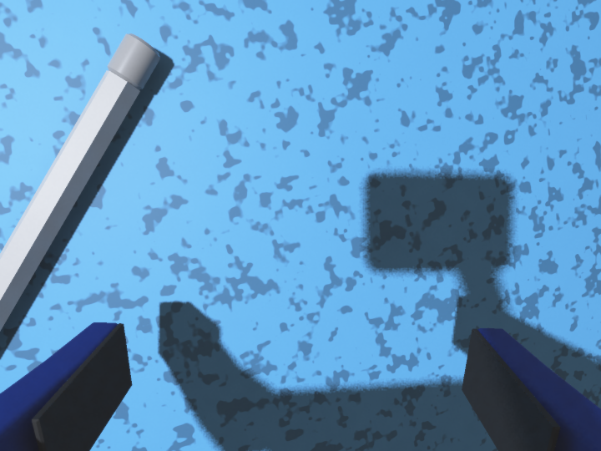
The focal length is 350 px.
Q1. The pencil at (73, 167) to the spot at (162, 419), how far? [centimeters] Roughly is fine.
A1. approximately 9 centimeters

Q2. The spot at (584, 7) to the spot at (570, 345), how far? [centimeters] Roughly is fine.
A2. approximately 14 centimeters

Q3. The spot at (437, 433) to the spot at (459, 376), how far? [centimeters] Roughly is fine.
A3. approximately 3 centimeters

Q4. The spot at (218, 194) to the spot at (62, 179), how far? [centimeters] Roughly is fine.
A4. approximately 5 centimeters

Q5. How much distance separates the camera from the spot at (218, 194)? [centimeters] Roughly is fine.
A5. approximately 12 centimeters

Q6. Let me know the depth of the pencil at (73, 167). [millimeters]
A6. approximately 106 millimeters

